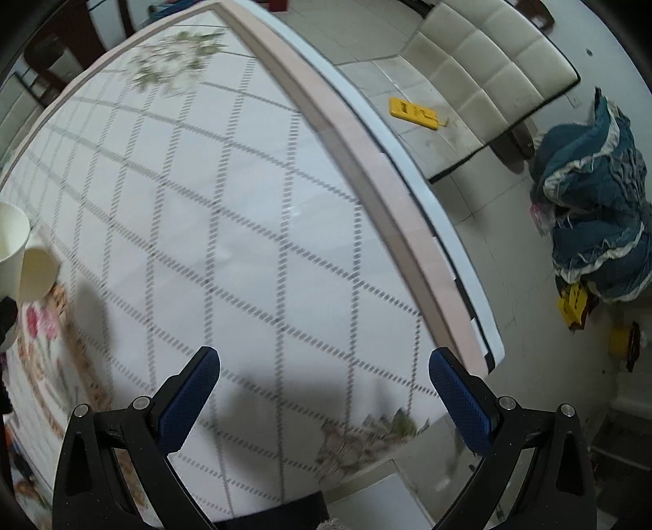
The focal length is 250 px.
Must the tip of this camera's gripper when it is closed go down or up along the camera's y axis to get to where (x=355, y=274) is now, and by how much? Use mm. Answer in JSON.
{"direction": "up", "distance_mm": 39}

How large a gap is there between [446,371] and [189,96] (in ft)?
1.058

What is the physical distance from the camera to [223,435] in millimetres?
183

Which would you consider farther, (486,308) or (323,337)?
(486,308)

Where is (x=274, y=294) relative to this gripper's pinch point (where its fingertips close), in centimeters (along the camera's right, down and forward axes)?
(-4.0, -2.3, 6.7)

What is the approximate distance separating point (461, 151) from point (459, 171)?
561 mm

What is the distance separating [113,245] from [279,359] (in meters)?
0.194

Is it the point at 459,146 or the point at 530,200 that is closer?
the point at 459,146

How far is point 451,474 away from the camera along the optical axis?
3.128ft

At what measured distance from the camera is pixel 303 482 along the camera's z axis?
0.189 m

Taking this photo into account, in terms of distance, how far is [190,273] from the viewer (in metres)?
0.188

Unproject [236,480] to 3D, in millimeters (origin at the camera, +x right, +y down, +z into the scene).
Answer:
(-88, 206, 181)

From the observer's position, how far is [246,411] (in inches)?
7.40

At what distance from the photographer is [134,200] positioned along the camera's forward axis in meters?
0.181

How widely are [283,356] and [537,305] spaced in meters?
1.568

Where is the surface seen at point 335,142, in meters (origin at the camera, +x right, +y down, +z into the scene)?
(0.011, -0.124, 0.207)

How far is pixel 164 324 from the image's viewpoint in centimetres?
18.2

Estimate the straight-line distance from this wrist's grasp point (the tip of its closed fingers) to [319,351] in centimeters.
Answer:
7.3

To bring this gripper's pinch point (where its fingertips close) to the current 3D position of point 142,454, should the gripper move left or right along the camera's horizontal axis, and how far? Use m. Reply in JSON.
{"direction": "left", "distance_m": 0.049}

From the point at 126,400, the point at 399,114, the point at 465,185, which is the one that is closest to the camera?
the point at 126,400

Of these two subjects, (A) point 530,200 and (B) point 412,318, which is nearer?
(B) point 412,318

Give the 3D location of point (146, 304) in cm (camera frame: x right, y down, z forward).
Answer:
(-15.7, 2.4, 18.1)

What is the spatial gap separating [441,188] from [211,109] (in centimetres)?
106.8

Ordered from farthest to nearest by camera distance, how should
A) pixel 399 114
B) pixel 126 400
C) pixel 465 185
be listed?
pixel 465 185 → pixel 399 114 → pixel 126 400

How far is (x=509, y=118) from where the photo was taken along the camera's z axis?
436 millimetres

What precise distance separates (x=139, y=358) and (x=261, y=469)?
0.515 feet

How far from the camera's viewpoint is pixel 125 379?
173 mm
